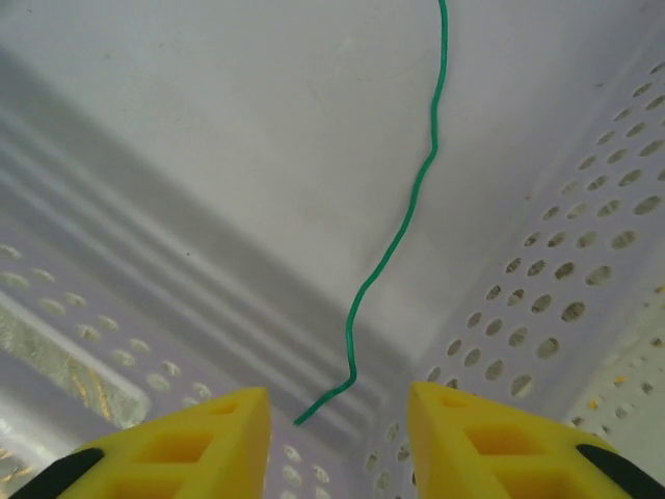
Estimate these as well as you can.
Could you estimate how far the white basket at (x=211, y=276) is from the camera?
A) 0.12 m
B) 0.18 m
B
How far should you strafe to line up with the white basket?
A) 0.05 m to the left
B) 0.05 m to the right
A
